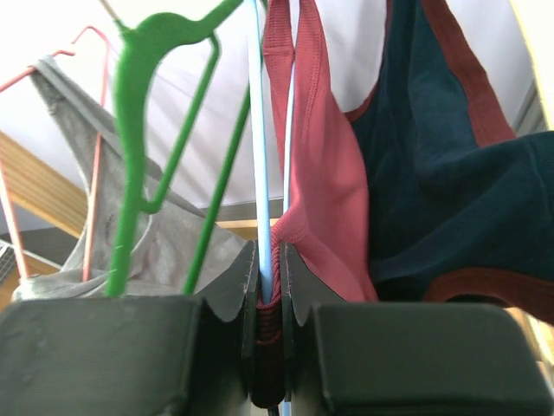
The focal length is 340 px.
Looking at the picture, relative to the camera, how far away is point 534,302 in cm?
13.1

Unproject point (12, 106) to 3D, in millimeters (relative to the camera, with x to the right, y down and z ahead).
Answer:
(-408, -155, 515)

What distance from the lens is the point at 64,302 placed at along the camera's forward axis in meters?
0.034

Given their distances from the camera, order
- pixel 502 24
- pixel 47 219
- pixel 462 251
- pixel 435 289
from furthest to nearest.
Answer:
pixel 502 24
pixel 47 219
pixel 435 289
pixel 462 251

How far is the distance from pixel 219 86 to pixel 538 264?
43.4 centimetres

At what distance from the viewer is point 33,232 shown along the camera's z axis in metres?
0.836

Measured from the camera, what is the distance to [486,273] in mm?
170

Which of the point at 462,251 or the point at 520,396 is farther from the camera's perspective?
the point at 462,251

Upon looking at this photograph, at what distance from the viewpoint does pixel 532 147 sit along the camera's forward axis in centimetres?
12.0

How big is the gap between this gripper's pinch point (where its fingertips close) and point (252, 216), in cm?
55.1

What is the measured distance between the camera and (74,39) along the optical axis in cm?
40.6

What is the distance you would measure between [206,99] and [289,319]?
0.466m

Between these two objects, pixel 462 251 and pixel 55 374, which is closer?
pixel 55 374

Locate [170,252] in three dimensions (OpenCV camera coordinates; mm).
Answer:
(-127, 53, 400)

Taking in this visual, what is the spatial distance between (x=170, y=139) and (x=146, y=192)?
8.11 inches

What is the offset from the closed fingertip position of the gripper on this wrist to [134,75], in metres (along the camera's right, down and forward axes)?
(-0.076, -0.091, 0.036)

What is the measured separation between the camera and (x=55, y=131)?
1.839 ft

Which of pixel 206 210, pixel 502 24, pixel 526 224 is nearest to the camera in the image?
pixel 526 224

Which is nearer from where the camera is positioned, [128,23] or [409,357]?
[409,357]

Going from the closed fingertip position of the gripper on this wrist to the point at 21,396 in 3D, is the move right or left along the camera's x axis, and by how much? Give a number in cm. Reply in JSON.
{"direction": "left", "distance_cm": 1.9}

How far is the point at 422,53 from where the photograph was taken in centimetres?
25.9

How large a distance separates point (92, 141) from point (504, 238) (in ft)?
1.215

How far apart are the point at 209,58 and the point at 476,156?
371 millimetres

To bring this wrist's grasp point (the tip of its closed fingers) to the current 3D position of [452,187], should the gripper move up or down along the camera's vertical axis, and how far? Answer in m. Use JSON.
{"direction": "up", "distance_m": 0.029}

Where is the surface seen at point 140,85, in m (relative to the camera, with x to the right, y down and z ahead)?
(-0.077, -0.069, 0.189)

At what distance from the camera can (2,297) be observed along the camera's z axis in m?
0.748

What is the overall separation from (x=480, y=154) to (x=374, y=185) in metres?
0.272
